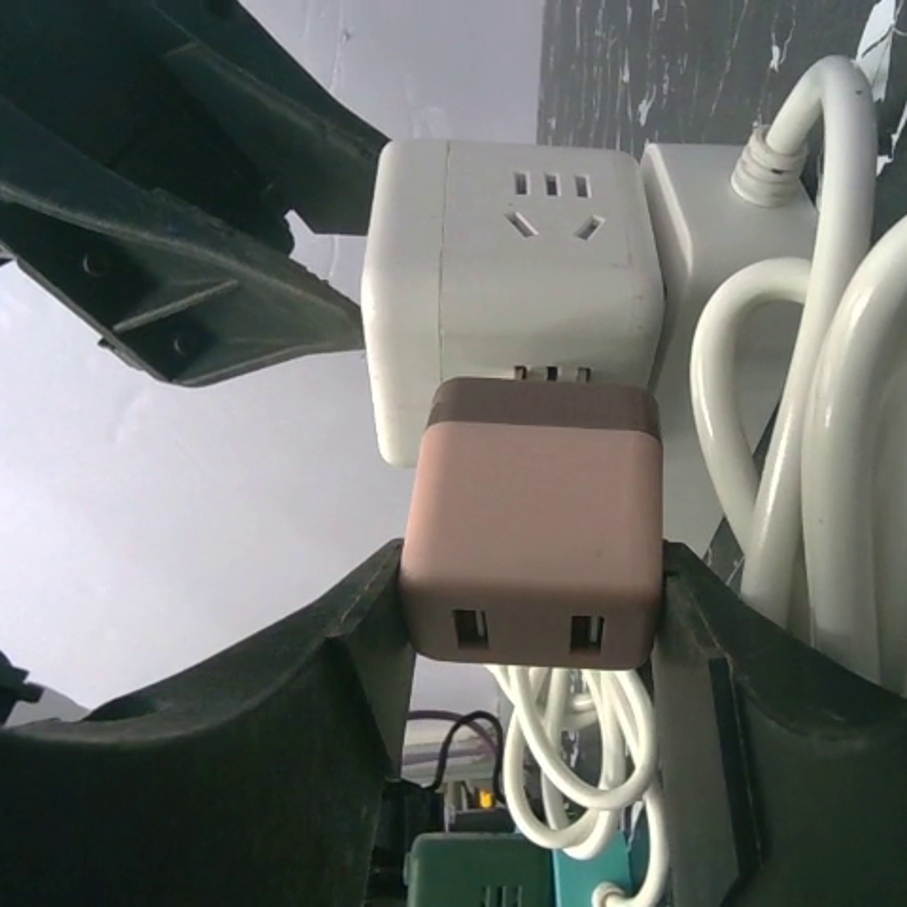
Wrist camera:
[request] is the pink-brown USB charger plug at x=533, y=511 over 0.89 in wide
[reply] yes
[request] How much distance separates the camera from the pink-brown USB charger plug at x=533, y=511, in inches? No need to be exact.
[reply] approximately 5 in
